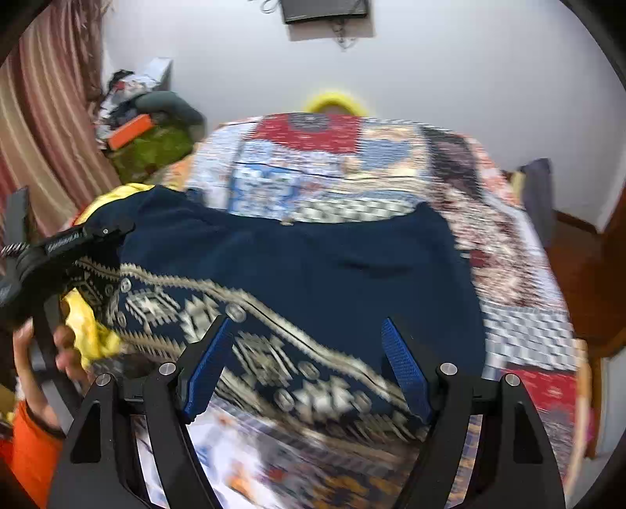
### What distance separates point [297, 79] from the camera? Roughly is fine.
I'd say 98 centimetres.

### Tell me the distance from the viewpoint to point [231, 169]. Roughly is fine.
Point [231, 169] sits about 45 centimetres away.

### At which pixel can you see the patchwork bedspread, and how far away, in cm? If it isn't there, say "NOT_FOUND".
[352, 156], 46 centimetres

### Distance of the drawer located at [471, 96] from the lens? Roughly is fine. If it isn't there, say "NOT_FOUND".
NOT_FOUND

